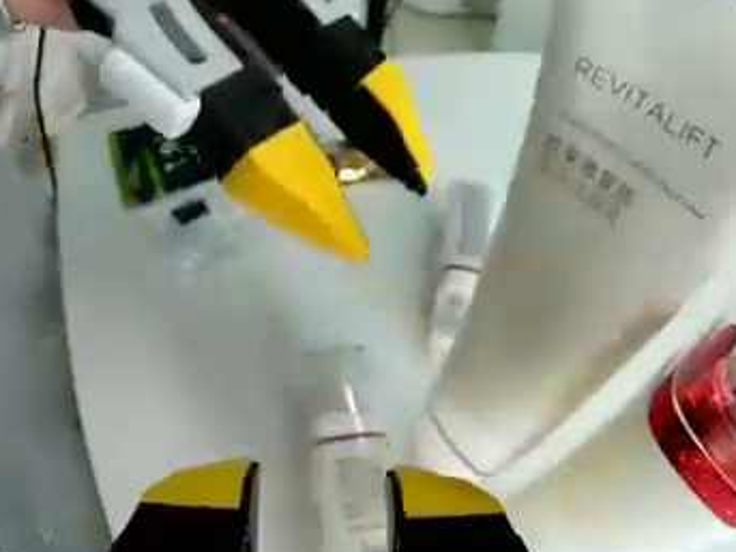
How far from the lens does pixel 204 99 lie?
0.364 feet

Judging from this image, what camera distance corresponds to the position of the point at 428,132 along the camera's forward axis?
1.223ft

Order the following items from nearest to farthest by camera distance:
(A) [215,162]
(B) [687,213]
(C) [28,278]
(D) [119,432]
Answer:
(B) [687,213]
(A) [215,162]
(D) [119,432]
(C) [28,278]

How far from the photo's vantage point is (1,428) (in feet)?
0.494

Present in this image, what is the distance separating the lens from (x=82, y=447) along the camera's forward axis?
0.164m

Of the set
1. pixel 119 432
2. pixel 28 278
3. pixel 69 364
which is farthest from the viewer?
pixel 28 278

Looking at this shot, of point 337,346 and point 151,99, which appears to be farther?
point 337,346

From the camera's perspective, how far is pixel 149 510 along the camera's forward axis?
2.96 inches

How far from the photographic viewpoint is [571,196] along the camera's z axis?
0.287 feet

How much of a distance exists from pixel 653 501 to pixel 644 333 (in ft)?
0.116

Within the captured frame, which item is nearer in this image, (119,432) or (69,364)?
(119,432)

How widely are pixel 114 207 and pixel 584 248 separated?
278mm

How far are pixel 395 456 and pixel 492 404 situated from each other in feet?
0.229

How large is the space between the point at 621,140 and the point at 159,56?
11.3 centimetres

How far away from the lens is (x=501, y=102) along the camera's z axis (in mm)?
446

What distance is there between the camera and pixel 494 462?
143mm

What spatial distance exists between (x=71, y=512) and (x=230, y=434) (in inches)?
3.20

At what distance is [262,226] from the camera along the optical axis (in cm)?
26.7

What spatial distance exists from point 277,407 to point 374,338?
2.36 inches

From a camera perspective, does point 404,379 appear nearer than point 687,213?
No

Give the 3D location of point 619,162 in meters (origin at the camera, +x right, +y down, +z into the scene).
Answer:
(0.049, -0.021, 0.076)

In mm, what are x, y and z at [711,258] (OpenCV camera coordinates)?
(63, -2, 66)

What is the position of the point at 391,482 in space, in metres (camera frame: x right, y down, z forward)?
(0.007, 0.054, 0.111)
